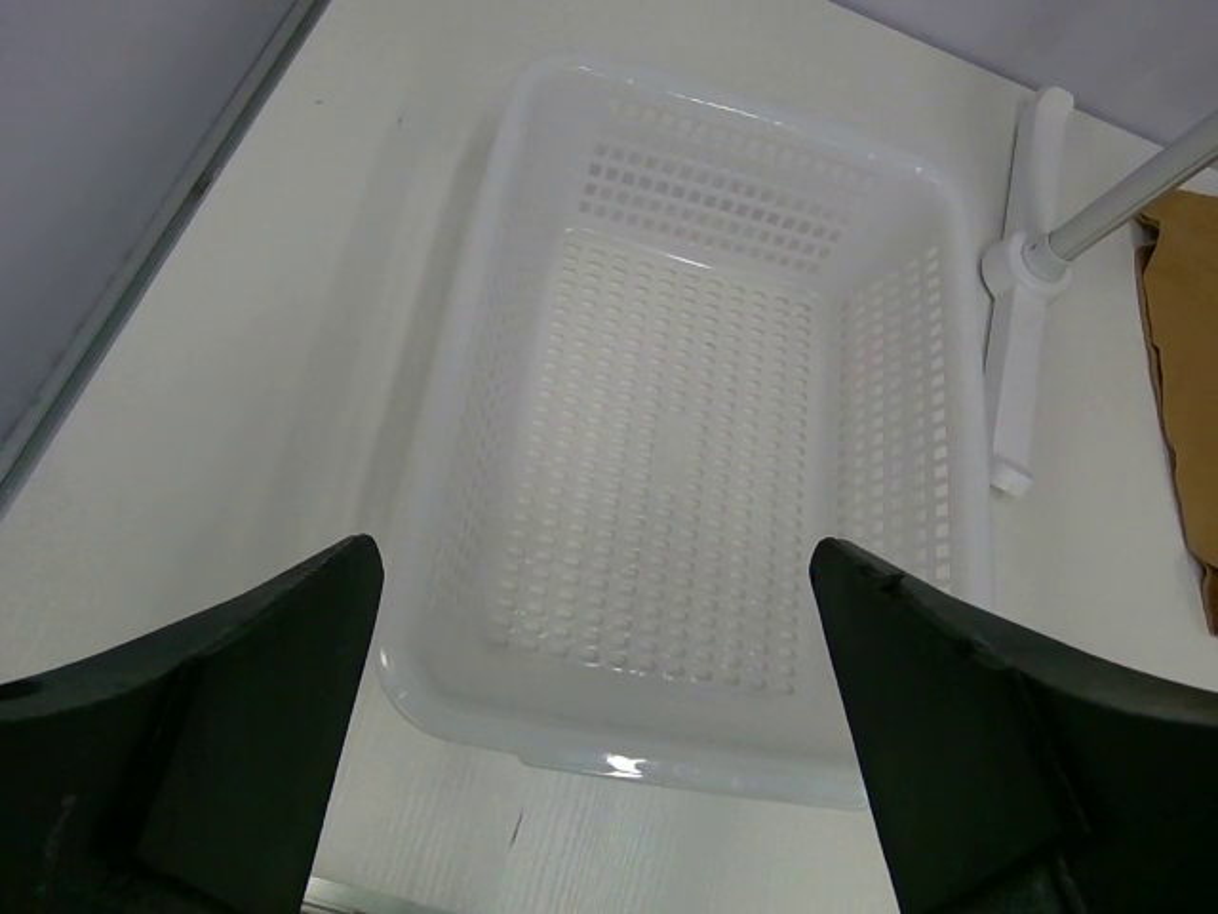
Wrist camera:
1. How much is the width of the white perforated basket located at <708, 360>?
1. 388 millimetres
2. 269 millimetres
2
